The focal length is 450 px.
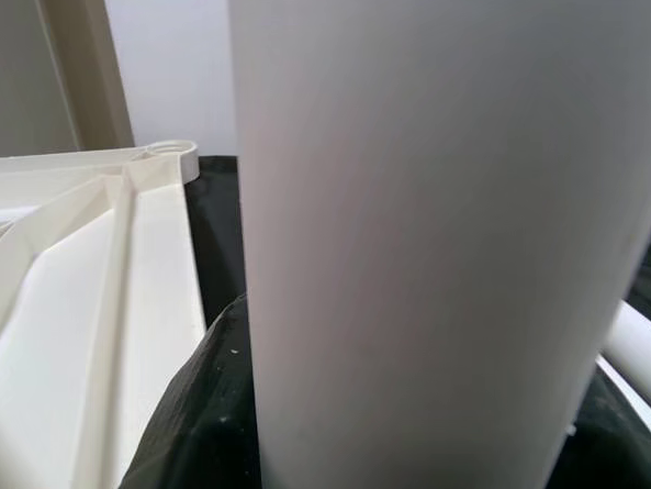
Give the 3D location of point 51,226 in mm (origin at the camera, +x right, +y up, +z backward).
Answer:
(-226, 14, -367)

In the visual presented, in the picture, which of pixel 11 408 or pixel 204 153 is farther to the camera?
pixel 204 153

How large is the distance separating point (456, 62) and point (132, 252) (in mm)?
353

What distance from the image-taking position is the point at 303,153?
47 millimetres

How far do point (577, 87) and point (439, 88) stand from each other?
13 mm

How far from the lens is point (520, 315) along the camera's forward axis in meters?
0.050

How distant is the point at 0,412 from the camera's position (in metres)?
0.201

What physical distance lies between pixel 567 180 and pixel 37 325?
0.295 m

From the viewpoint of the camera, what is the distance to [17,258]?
0.331 meters

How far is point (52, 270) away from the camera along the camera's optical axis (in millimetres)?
319

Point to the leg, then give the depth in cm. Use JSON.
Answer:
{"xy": [441, 253], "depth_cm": 4.6}

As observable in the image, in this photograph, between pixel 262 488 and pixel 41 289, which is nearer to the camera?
pixel 262 488

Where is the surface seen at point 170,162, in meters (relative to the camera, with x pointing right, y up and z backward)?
(-0.166, 0.088, -0.477)

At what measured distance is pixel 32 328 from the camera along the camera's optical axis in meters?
0.259

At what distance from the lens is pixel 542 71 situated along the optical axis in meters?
0.040

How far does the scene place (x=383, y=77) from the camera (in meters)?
0.041

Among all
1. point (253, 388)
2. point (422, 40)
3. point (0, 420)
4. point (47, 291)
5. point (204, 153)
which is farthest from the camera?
point (204, 153)
